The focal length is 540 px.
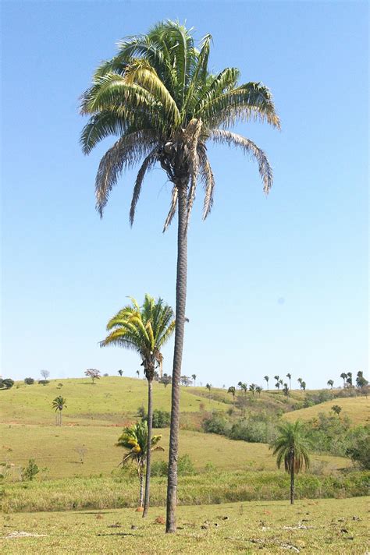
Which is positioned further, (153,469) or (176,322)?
(153,469)

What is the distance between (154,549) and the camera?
13602 millimetres

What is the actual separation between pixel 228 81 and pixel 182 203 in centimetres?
449

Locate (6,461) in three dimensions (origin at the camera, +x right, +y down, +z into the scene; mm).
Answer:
(-24196, 25043, 72812)

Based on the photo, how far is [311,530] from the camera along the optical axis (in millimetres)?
20984

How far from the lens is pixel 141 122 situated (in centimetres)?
1855

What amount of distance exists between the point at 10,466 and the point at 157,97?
6302 cm

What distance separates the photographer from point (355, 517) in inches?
1198

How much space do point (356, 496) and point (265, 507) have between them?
45.0ft

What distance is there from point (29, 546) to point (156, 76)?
564 inches

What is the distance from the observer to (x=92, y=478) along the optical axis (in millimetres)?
60219

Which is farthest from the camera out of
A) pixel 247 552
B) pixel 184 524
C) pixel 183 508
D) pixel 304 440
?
pixel 304 440

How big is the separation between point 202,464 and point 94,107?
6762 cm

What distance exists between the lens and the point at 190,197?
18047 millimetres

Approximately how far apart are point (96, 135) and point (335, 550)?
15109 mm

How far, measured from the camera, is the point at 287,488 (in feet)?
176

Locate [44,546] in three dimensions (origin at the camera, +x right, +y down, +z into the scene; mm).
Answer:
(-3866, 7378, 14727)

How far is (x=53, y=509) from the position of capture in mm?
42344

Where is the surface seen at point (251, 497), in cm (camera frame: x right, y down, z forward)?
(629, 2080, 5062)

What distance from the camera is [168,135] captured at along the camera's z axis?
18391 millimetres

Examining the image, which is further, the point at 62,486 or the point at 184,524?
the point at 62,486

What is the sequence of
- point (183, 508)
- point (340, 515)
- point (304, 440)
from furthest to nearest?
point (304, 440) → point (183, 508) → point (340, 515)

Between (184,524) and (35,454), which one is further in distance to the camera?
(35,454)
